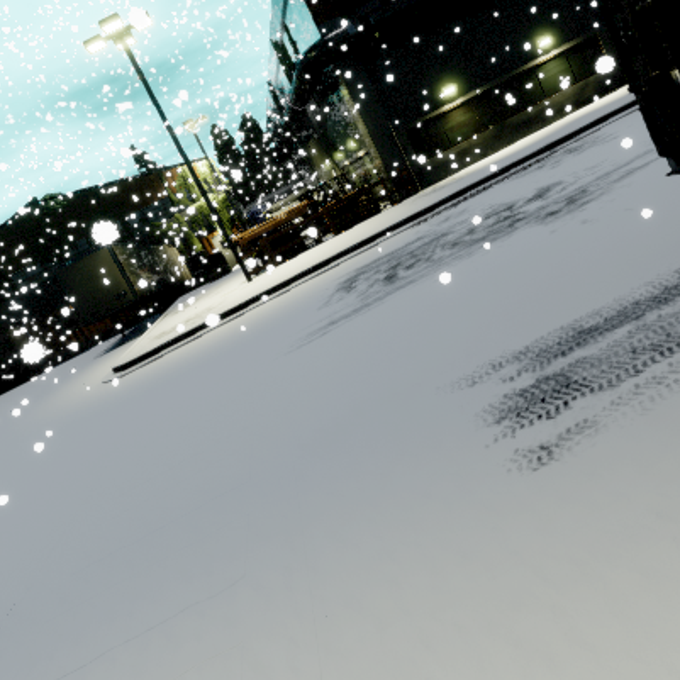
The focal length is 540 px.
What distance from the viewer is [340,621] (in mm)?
3179

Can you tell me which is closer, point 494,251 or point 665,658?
point 665,658

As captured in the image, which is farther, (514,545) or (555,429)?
(555,429)

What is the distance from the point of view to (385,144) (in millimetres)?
21032

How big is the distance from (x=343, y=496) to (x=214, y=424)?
3530mm

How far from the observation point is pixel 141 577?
182 inches

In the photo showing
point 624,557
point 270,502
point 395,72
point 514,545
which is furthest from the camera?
point 395,72

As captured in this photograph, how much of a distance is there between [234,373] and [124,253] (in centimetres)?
1743

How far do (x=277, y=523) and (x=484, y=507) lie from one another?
172 cm

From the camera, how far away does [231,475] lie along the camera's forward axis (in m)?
5.61

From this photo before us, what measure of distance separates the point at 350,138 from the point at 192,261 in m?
12.3

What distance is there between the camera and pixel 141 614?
4.14 m

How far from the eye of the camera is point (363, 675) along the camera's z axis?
2805mm

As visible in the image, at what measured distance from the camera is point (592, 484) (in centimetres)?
320

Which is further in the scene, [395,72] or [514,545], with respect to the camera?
[395,72]

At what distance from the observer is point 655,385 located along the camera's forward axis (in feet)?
12.1

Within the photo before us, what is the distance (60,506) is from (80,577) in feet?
8.41

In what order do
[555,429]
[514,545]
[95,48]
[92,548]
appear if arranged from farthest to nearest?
[95,48] → [92,548] → [555,429] → [514,545]

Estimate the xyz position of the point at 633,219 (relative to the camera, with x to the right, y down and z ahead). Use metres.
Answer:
(3.72, -1.56, 6.90)

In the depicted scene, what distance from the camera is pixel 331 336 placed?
8634mm

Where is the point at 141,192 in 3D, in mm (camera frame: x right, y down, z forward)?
(-13861, -10365, 36348)

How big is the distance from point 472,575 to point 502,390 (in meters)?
1.84

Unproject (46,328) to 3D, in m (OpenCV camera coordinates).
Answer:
(-20.64, -0.97, 37.52)
